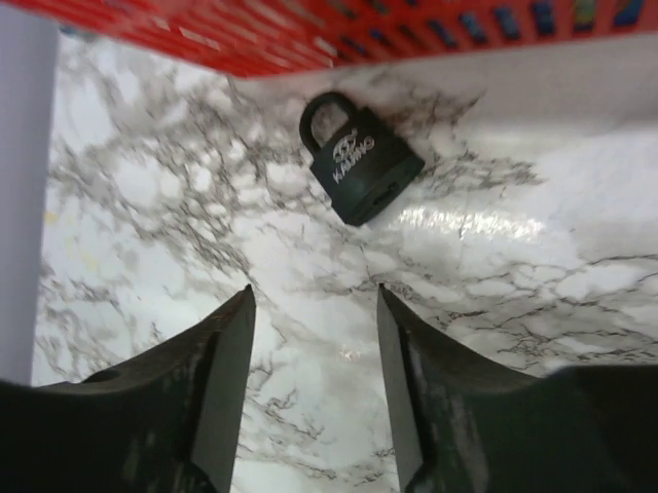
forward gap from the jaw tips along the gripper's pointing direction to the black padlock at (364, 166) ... 10.0 centimetres
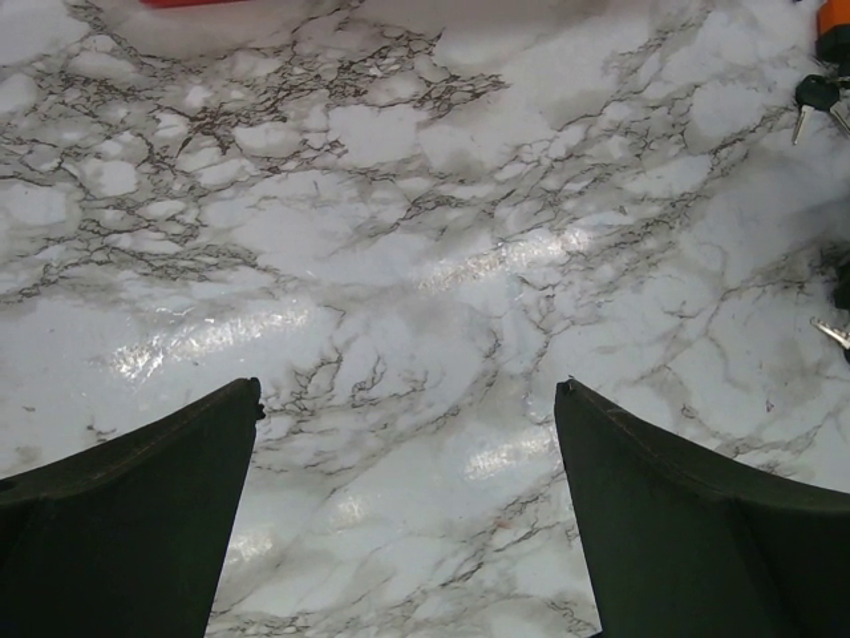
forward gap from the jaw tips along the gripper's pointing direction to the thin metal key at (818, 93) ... 31.1 centimetres
